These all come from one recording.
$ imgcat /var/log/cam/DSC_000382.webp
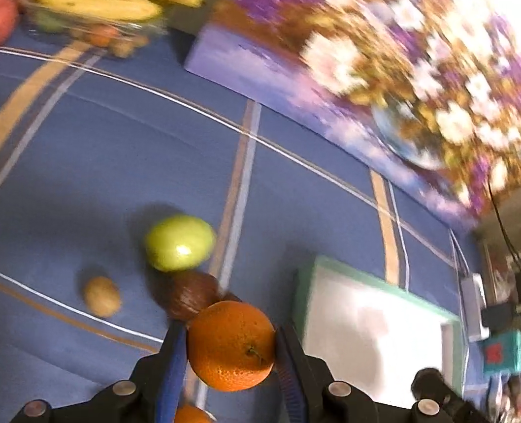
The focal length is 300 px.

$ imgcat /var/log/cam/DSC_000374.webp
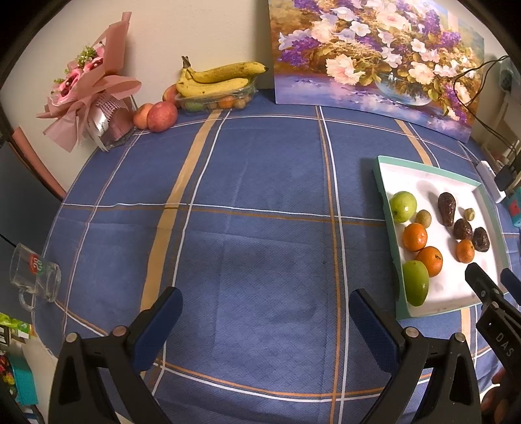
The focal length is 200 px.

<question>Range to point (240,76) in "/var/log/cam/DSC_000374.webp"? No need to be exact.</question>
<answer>About 35 centimetres</answer>
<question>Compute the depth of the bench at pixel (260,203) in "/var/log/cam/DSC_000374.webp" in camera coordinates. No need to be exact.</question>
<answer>About 26 centimetres</answer>
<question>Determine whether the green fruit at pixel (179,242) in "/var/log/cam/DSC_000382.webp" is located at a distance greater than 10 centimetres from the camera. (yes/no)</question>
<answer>Yes</answer>
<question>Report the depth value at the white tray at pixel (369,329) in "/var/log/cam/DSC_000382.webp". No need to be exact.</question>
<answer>About 29 centimetres</answer>
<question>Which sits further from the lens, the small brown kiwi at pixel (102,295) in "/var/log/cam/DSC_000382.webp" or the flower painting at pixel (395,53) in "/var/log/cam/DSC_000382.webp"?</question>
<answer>The flower painting</answer>
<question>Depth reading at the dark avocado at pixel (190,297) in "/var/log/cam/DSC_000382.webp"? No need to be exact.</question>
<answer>About 19 centimetres</answer>
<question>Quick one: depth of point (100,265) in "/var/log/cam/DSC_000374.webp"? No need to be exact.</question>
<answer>About 23 centimetres</answer>
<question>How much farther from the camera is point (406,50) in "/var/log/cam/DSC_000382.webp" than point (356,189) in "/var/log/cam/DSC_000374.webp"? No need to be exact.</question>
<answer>4 centimetres</answer>
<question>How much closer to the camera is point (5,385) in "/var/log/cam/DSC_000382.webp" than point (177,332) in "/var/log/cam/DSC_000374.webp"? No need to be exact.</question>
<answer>8 centimetres</answer>
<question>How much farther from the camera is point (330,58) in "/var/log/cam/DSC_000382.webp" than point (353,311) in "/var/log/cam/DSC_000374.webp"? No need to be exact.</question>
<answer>22 centimetres</answer>
